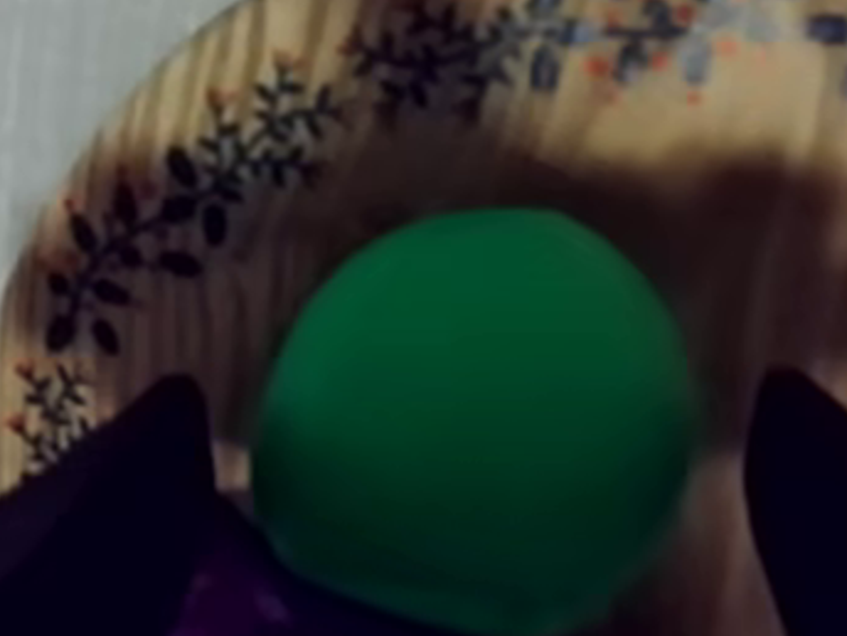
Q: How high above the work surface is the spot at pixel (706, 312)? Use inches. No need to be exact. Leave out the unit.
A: 0
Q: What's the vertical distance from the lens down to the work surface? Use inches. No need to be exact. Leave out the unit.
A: 7
